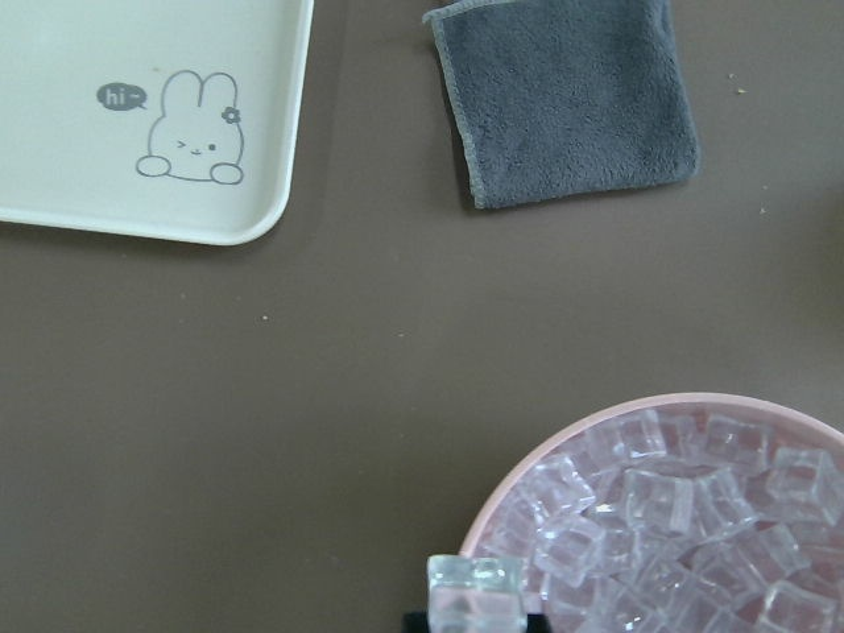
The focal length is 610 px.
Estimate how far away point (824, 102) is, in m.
0.338
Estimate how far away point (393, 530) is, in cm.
32.3
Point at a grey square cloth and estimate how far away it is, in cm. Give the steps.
Location: (567, 91)
Edges: (451, 108), (680, 76)
Apparent size = √((680 - 451)² + (108 - 76)²) = 231 px
Physical size ≈ 12.3 cm
Depth = focal length · physical size / apparent size = 610 · 12.3 / 231 = 32.5 cm
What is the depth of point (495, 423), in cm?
32.7
